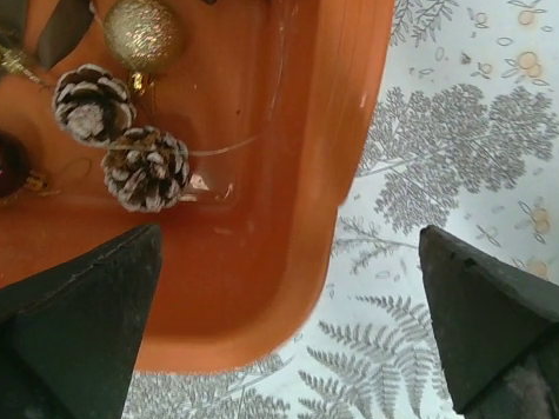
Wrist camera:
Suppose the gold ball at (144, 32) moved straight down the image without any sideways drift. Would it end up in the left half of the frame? Yes.
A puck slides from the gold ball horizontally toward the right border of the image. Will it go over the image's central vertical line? Yes.
